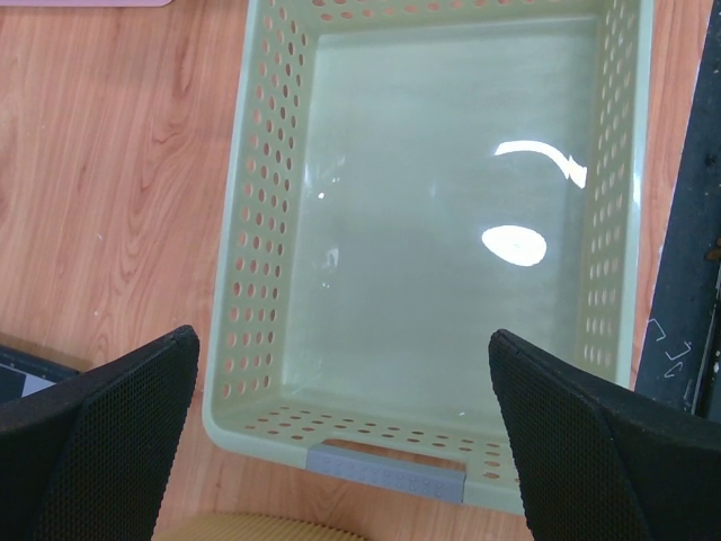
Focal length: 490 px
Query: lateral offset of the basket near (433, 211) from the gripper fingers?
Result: Should be 57 mm to the right.
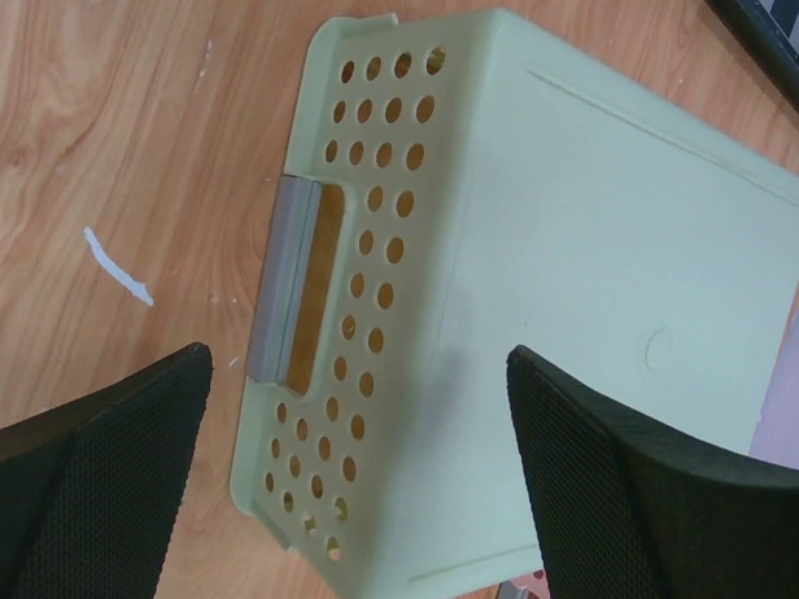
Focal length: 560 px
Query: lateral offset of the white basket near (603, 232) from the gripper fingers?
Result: Should be 85 mm to the right.
